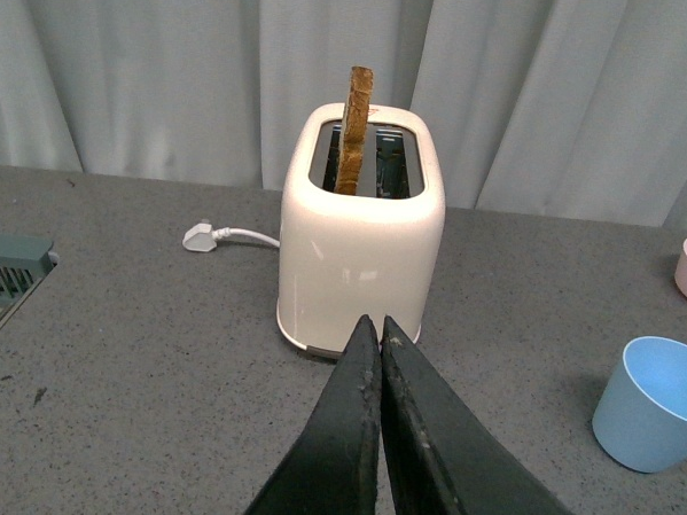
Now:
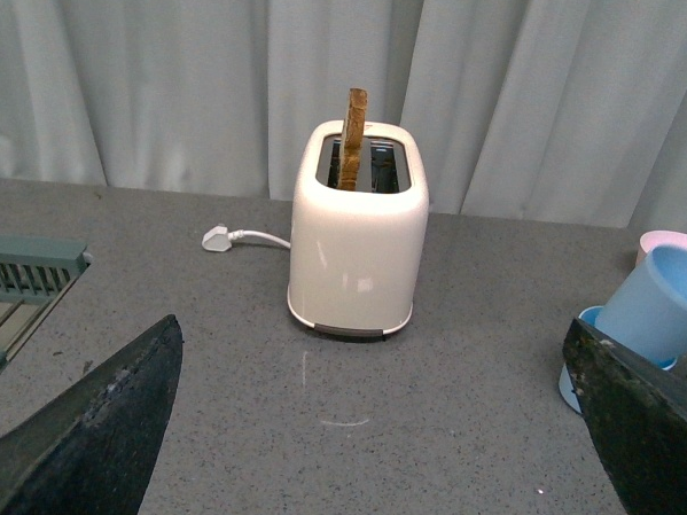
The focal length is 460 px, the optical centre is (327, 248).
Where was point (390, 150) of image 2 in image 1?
[399, 140]
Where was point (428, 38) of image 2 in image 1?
[446, 6]
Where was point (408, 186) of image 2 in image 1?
[421, 189]
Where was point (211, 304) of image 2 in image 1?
[190, 316]
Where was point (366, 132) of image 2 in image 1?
[371, 118]
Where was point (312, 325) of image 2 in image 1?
[304, 347]
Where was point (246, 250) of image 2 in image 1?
[233, 250]
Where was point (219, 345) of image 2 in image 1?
[196, 369]
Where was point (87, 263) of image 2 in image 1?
[53, 263]
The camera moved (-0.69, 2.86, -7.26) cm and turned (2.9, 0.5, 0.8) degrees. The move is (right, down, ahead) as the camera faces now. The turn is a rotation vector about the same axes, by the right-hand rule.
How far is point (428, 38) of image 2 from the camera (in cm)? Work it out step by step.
Match in image 1: (446, 6)
Lens distortion: small
Corrected for the turn = (446, 6) rotated by (-2.9, -0.5, -0.8) degrees = (436, 34)
Disparity in x = 436 - 428 = 8 px, too small to triangulate
Depth ≈ 58.0 cm
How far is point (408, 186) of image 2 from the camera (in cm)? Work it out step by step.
Match in image 1: (421, 189)
Lens distortion: small
Corrected for the turn = (421, 189) rotated by (-2.9, -0.5, -0.8) degrees = (416, 211)
Disparity in y = 211 - 186 = 25 px
Pixels from centre = 211 - 248 = -37 px
Depth = (focal length · move down - pixels from centre · move ahead) / disparity = (460 · 2.86 - (-37) · (-7.26)) / 25 = (1315.6 - 268.62) / 25 = 1046.98 / 25 = 41.9 cm
